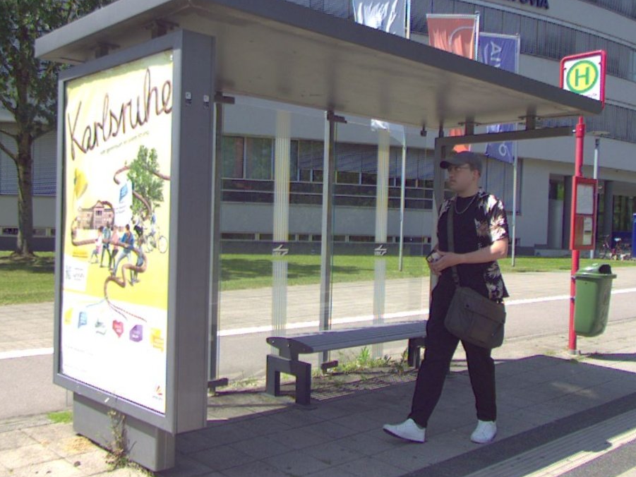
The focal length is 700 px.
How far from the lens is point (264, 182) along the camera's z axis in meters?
29.0

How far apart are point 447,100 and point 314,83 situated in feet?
4.25

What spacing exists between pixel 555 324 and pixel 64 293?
7505 millimetres

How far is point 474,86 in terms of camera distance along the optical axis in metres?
5.17

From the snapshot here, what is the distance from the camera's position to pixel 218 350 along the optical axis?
22.3ft

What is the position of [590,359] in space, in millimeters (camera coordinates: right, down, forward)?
(2674, 1165, 7365)

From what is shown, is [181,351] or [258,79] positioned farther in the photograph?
[181,351]

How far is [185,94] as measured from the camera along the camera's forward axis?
129 inches

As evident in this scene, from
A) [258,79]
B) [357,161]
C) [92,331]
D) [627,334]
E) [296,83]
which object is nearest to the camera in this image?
[92,331]

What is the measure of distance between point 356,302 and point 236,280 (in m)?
3.17

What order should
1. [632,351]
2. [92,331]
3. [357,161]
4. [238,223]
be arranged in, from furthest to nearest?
[357,161] > [238,223] > [632,351] > [92,331]

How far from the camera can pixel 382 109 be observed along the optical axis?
6.21m

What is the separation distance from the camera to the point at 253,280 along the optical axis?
1343 cm

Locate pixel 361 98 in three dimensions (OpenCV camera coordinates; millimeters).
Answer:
(317, -1067, 5622)

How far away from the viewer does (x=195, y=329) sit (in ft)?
26.3

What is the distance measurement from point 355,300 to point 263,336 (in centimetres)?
376

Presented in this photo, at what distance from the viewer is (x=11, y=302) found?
9155 mm

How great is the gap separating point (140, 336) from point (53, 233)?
20483mm

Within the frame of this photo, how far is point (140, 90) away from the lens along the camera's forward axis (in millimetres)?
3563

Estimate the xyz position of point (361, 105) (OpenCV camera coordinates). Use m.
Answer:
(0.35, -1.08, 6.03)

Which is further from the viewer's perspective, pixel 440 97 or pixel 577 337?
pixel 577 337

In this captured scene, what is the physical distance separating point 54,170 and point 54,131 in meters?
1.44

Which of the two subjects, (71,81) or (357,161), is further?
(357,161)
